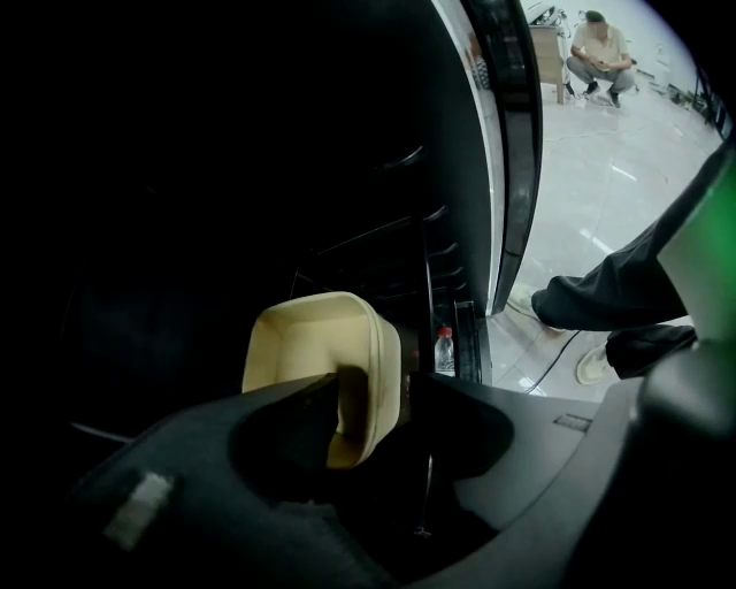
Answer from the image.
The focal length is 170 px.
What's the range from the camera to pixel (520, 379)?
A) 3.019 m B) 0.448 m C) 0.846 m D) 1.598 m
B)
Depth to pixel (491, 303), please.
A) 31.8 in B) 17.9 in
B)
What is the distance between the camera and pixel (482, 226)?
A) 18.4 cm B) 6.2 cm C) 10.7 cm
A)
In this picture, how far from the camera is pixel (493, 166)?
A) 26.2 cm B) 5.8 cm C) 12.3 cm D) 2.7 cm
C)
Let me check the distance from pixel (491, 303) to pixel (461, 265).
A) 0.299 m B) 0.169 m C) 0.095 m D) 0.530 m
A)
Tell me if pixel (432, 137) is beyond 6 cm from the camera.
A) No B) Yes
B)
